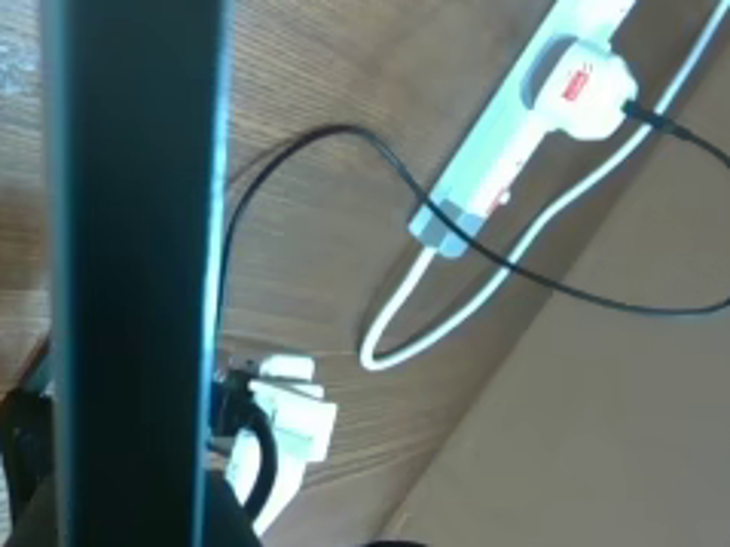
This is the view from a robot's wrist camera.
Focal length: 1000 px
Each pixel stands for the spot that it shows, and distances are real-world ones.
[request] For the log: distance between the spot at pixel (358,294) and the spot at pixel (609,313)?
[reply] 17.4 in
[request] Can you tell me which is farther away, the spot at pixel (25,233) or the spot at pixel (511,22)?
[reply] the spot at pixel (511,22)
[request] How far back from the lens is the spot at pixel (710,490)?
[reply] 38.2 in
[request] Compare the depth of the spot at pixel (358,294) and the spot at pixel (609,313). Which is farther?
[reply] the spot at pixel (609,313)
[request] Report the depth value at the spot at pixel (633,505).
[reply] 39.3 in
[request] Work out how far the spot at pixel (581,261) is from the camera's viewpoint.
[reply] 40.2 in
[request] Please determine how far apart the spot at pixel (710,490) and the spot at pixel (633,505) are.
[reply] 2.6 in
